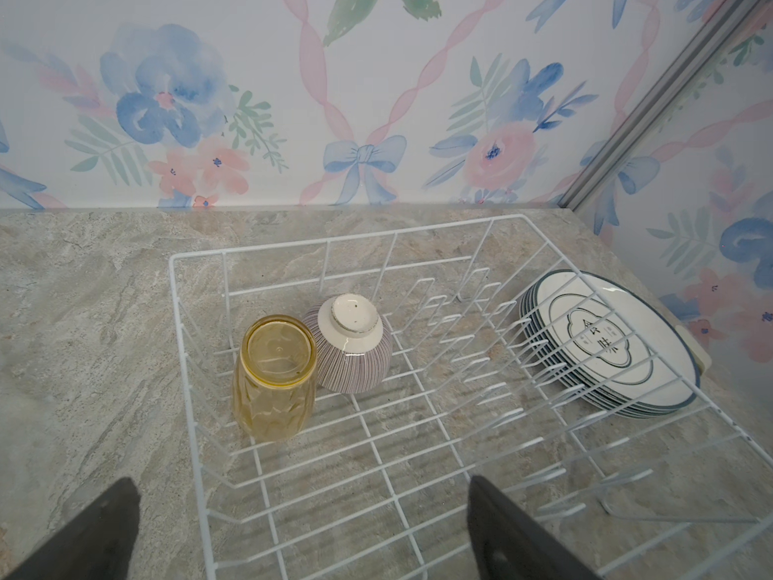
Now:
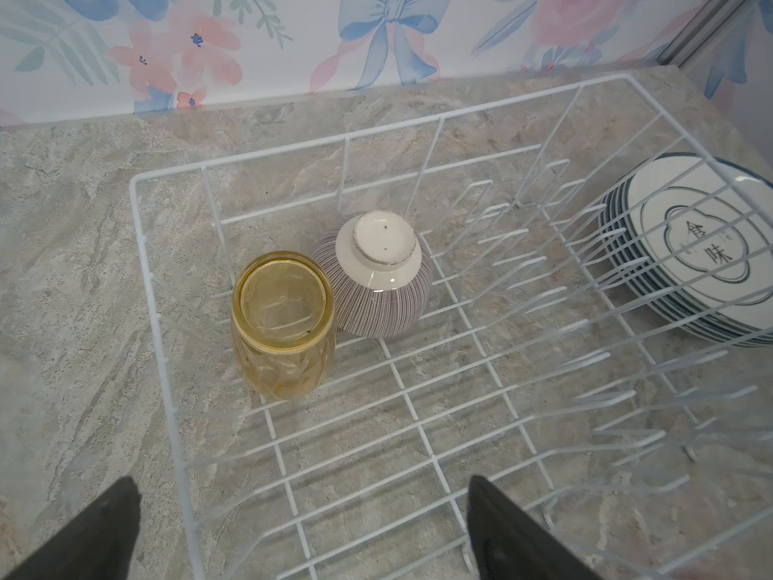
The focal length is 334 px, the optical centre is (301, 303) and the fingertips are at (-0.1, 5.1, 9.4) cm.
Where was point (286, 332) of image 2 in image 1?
[280, 374]
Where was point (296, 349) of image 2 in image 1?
[289, 385]
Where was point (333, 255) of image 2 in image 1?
[316, 324]
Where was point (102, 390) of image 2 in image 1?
[109, 429]
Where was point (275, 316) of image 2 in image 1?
[269, 367]
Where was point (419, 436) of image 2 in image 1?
[383, 480]
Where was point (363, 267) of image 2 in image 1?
[338, 334]
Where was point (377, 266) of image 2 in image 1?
[349, 334]
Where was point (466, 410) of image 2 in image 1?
[422, 459]
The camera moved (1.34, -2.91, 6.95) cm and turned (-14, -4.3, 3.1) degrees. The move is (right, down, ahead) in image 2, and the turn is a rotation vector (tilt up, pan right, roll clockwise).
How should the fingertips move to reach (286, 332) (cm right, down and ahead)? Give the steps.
Same point in image 1: (280, 374)
Lens distortion: small, but non-square pixels can throw off triangulation
Depth ≈ 19.3 cm
Right of the camera ≈ -0.9 cm
Down from the camera ≈ 1.5 cm
Offset = (right, down, depth) - fingertips = (-0.9, 1.5, 19.3) - (-0.1, 5.1, 9.4) = (-0.8, -3.6, 9.9) cm
Between the fingers? no
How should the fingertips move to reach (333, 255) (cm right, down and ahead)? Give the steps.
Same point in image 1: (316, 324)
Lens distortion: small, but non-square pixels can throw off triangulation
Depth ≈ 27.0 cm
Right of the camera ≈ 2.6 cm
Down from the camera ≈ -3.6 cm
Offset = (right, down, depth) - fingertips = (2.6, -3.6, 27.0) - (-0.1, 5.1, 9.4) = (2.7, -8.7, 17.6) cm
Between the fingers? no
